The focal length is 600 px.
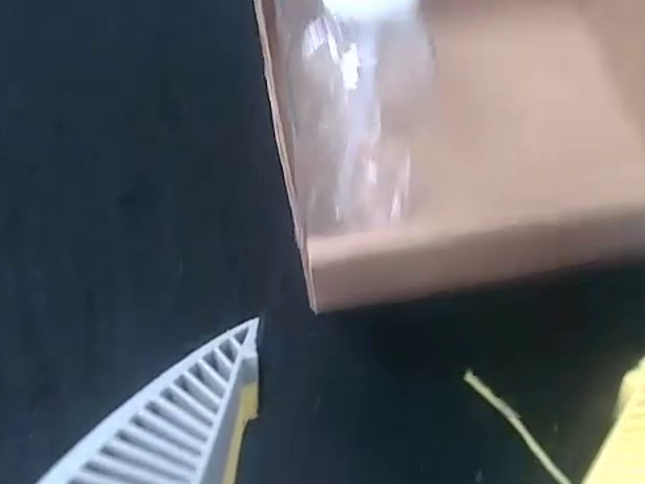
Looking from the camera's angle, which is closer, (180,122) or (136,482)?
(136,482)

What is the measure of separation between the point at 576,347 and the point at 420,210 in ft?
0.26

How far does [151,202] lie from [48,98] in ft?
0.25

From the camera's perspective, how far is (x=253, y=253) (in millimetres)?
239

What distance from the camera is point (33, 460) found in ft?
0.67

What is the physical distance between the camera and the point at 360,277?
19.4cm

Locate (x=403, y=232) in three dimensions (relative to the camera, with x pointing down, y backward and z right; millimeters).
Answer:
(-3, -179, 24)

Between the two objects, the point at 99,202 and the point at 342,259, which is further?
the point at 99,202

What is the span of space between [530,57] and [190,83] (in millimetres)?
160

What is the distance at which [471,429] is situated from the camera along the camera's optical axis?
0.672 feet

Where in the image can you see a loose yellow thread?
[514,422]

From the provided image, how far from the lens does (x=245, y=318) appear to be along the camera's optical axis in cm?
22.6

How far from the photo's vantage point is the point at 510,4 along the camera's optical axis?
0.29 m

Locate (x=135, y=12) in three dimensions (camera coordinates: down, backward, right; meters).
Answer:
(-0.115, -0.303, -0.093)

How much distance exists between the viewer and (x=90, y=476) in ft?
0.29

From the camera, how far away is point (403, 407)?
209 mm

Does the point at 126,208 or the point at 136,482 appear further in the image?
the point at 126,208

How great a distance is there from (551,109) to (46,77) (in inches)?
9.14
